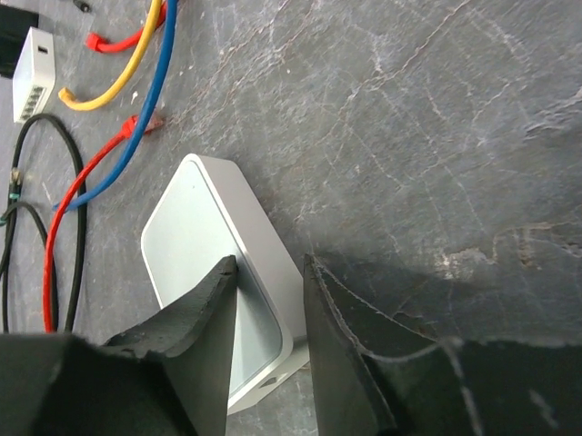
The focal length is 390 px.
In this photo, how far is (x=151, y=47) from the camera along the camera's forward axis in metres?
0.26

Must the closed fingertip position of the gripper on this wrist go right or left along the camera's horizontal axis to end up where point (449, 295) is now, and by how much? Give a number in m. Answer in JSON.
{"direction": "right", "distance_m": 0.054}

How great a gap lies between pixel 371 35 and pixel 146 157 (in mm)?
175

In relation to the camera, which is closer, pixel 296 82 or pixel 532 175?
pixel 532 175

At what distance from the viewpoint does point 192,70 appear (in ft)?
0.73

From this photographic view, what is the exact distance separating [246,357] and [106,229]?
211 mm

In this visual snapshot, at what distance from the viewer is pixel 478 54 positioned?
0.11 metres

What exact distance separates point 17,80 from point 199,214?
456 mm

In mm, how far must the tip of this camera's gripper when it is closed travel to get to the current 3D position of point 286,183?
37

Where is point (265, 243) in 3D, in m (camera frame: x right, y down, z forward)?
(-0.011, 0.010, 0.156)

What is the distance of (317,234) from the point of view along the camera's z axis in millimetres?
153

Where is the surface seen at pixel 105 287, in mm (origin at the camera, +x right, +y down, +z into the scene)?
(-145, 55, 301)

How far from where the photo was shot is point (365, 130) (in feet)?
0.46

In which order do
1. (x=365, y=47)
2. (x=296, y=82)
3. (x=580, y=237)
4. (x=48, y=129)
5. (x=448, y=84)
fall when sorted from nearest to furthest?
(x=580, y=237)
(x=448, y=84)
(x=365, y=47)
(x=296, y=82)
(x=48, y=129)

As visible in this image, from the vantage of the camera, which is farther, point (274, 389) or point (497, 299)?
point (274, 389)

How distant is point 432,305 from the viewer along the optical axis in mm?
121

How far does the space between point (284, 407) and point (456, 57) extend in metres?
0.14

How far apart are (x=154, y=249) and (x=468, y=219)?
13.9 centimetres

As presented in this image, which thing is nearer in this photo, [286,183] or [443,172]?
[443,172]

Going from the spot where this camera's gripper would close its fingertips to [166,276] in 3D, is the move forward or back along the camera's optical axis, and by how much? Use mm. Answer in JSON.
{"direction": "forward", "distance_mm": 31}

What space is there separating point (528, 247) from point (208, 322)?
8.3 centimetres

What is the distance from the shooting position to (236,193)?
6.59 inches

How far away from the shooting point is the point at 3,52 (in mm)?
482

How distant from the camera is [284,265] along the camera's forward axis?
0.509 feet

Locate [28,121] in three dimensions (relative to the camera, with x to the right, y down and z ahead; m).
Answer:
(-0.324, -0.120, 0.468)

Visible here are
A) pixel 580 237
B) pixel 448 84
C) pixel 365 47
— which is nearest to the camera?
pixel 580 237

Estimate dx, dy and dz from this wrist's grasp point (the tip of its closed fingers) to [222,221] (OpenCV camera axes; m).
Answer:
(-0.020, -0.016, 0.006)
